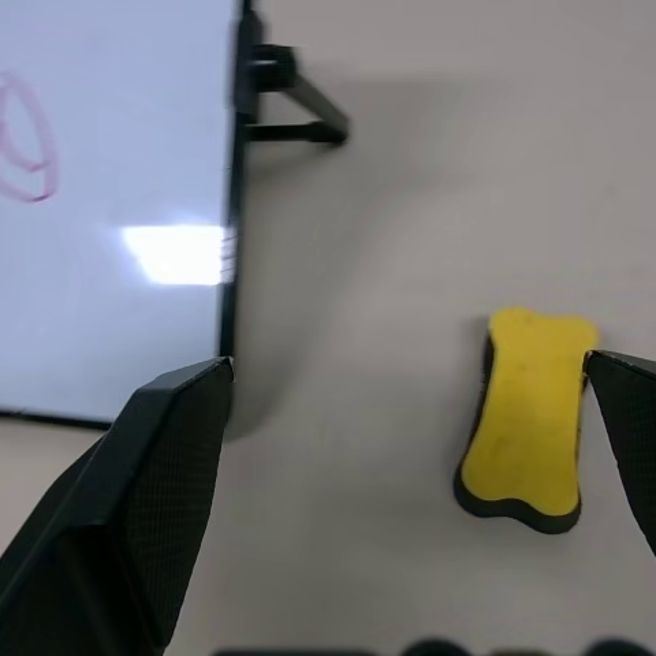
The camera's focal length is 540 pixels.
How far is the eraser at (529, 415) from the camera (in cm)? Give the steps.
Physical size ~ 7.1 cm
Endpoints: (513, 518), (546, 315)
Size in the image = sqrt((546 - 513)**2 + (518 - 315)**2) = 206 px
Distance from the camera = focal length * physical size / size in the image = 540 * 7.1 / 206 = 18.6 cm
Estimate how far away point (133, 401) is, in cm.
7.6
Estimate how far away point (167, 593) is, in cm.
7.1
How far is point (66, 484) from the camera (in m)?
0.064
